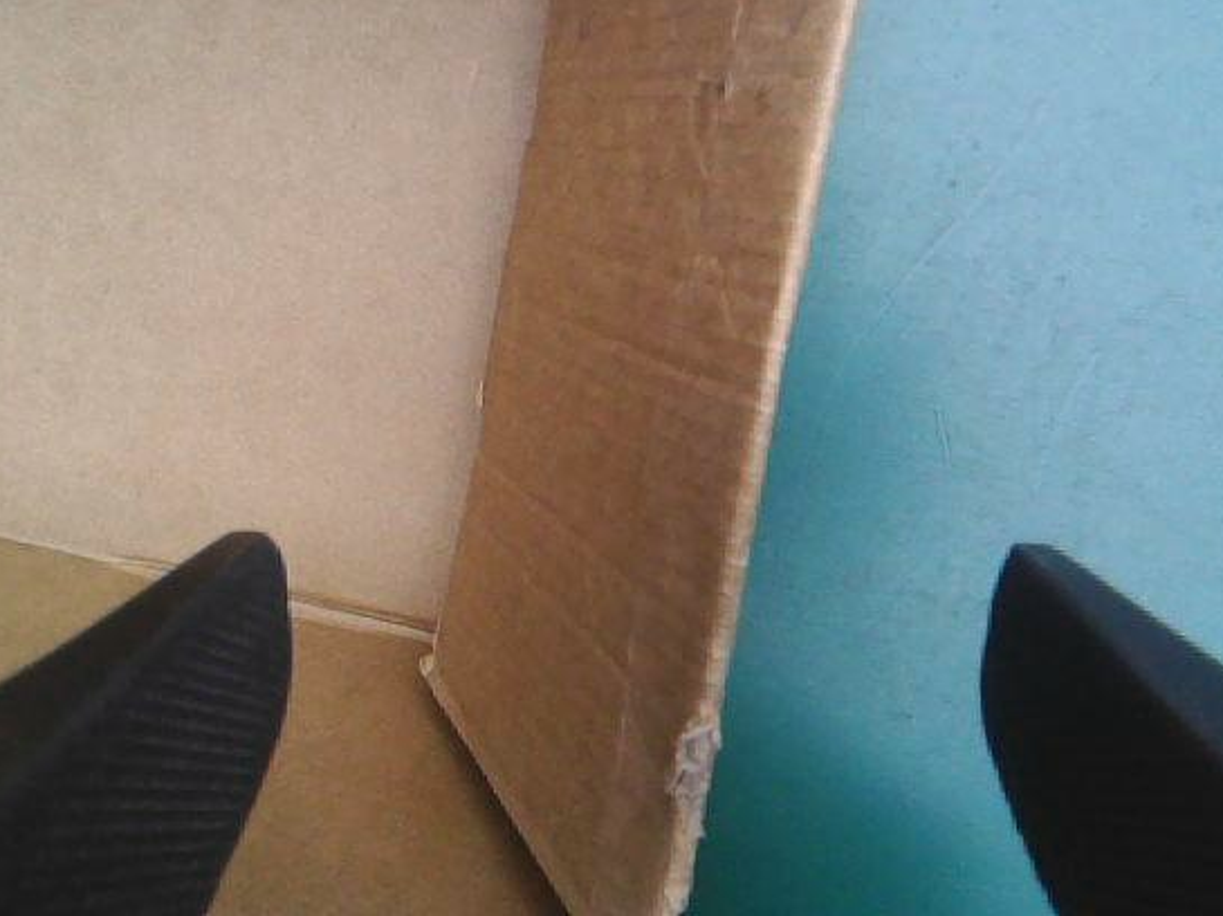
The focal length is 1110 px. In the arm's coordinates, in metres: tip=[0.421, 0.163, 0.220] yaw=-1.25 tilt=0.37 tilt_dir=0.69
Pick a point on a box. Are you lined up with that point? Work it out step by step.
Box: at (640, 355)
Going straight down, the gripper lands at: (664, 556)
Gap right in the image ~ -0.007 m
Gap up in the image ~ 0.027 m
Image right, in the arm's axes = (cos(yaw), sin(yaw)) = (cos(-1.25), sin(-1.25)) = (0.315, -0.949)
Image up, in the arm's axes = (-sin(yaw), cos(yaw)) = (0.949, 0.315)
Move = gap right * image right + gap up * image up = -0.007 * (0.315, -0.949) + 0.027 * (0.949, 0.315) = (0.023, 0.015) m
Target = tip + move = (0.421, 0.163) + (0.023, 0.015) = (0.444, 0.178) m
Distance to move = sqrt(0.023**2 + 0.015**2) = 0.027 m
Lined up (within 0.02 m)? 0.027 >= 0.02, so no
